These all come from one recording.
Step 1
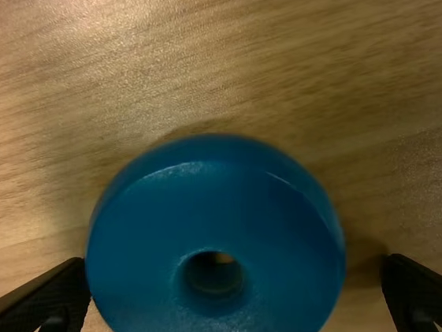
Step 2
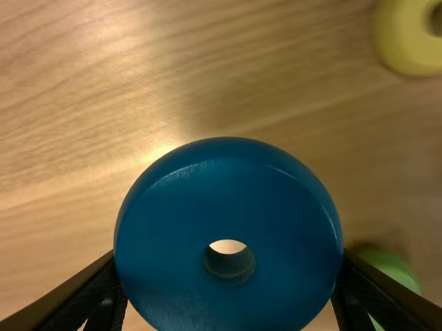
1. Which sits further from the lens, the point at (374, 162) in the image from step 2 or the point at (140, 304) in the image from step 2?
the point at (374, 162) in the image from step 2
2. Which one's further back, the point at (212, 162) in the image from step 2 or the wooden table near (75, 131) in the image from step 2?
the wooden table near (75, 131) in the image from step 2
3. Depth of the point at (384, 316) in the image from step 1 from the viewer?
around 3.9 in
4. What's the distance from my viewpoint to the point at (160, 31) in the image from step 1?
around 2.9 in
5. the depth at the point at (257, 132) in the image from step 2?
around 6.1 in
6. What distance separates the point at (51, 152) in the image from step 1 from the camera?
around 3.4 in
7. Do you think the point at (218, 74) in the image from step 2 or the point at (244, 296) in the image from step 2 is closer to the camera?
the point at (244, 296) in the image from step 2
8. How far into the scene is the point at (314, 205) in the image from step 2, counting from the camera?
around 2.7 in
